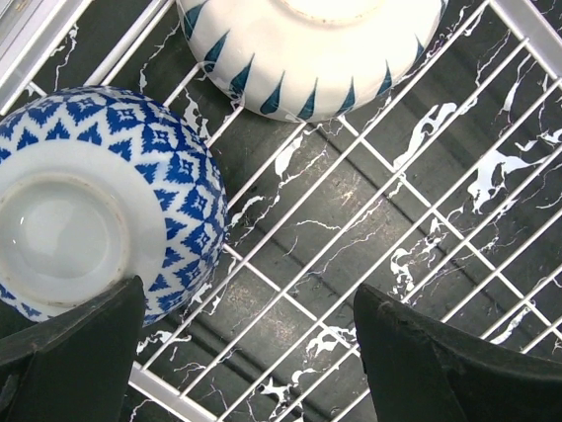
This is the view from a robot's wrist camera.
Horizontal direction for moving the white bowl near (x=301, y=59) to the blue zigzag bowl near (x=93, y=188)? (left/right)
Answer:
left
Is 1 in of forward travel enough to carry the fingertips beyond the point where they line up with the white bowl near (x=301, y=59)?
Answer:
No.
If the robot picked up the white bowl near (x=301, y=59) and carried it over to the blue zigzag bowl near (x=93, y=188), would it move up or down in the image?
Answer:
down
